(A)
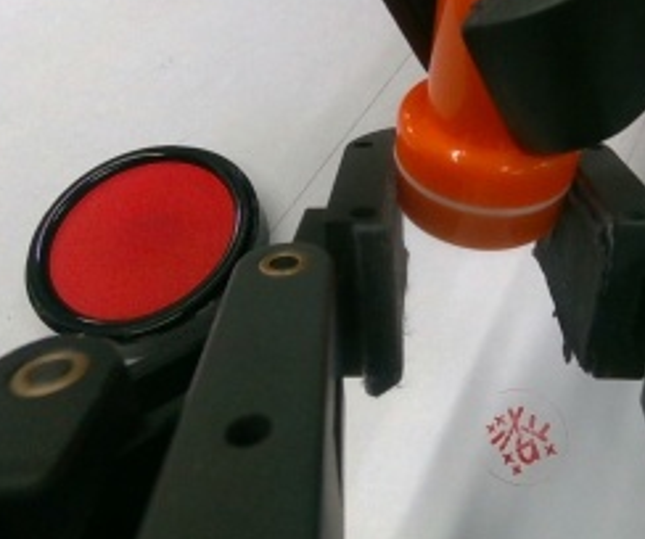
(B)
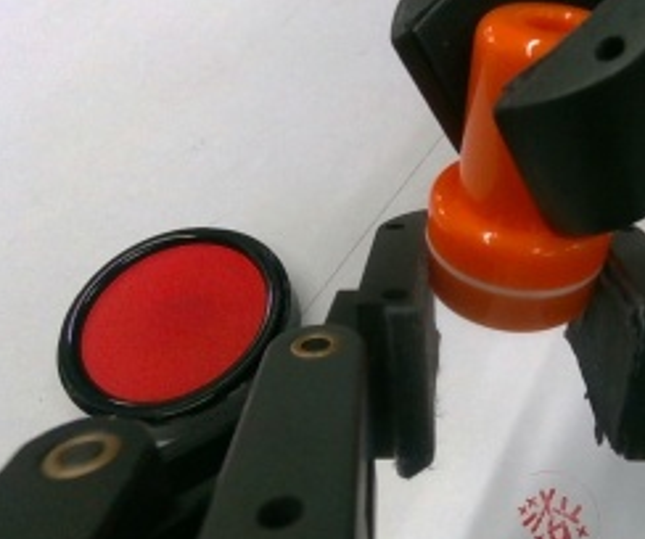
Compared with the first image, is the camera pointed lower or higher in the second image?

higher

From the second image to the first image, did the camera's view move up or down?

down

